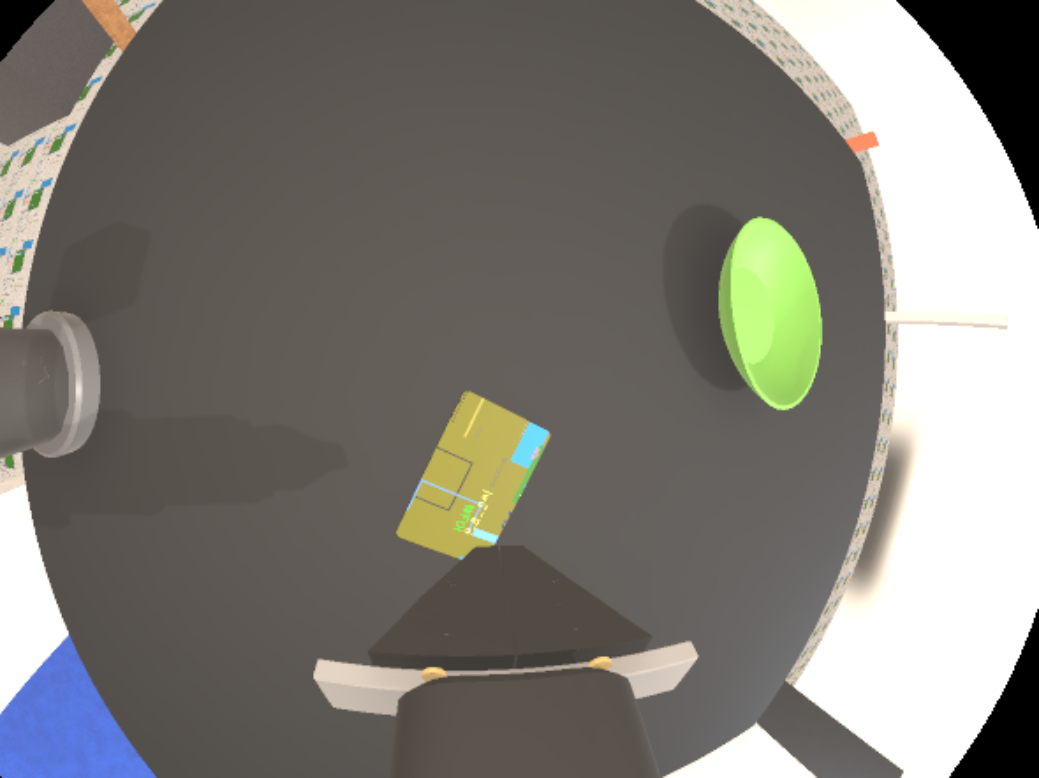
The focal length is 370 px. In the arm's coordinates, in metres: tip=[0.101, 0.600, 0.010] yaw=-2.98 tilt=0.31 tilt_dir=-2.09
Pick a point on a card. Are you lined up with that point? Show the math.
Card: at (472, 477)
Spot straight below the gripper: (458, 485)
Gap right in the picture ≈ 0.008 m
Gap up in the picture ≈ 0.003 m
Picture right, in the arm's axes = (cos(yaw), sin(yaw)) = (cos(-2.98), sin(-2.98)) = (-0.987, -0.161)
Picture up, in the arm's axes = (-sin(yaw), cos(yaw)) = (0.161, -0.987)
Move = gap right * picture right + gap up * picture up = 0.008 * (-0.987, -0.161) + 0.003 * (0.161, -0.987) = (-0.007, -0.004) m
Goal = tip + move = (0.101, 0.600) + (-0.007, -0.004) = (0.094, 0.596) m
Distance to move = sqrt((-0.007)^2 + (-0.004)^2) = 0.008 m
Lined up (within 0.02 m)? 0.008 < 0.02, so yes
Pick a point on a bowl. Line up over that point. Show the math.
Bowl: at (770, 314)
Spot straight below the gripper: (458, 485)
Gap right in the picture ≈ 0.256 m
Gap up in the picture ≈ 0.113 m
Picture right, in the arm's axes = (cos(yaw), sin(yaw)) = (cos(-2.98), sin(-2.98)) = (-0.987, -0.161)
Picture up, in the arm's axes = (-sin(yaw), cos(yaw)) = (0.161, -0.987)
Move = gap right * picture right + gap up * picture up = 0.256 * (-0.987, -0.161) + 0.113 * (0.161, -0.987) = (-0.234, -0.153) m
Goal = tip + move = (0.101, 0.600) + (-0.234, -0.153) = (-0.133, 0.447) m
Distance to move = sqrt((-0.234)^2 + (-0.153)^2) = 0.280 m
Lined up before moving (within 0.02 m)? 0.280 >= 0.02, so no
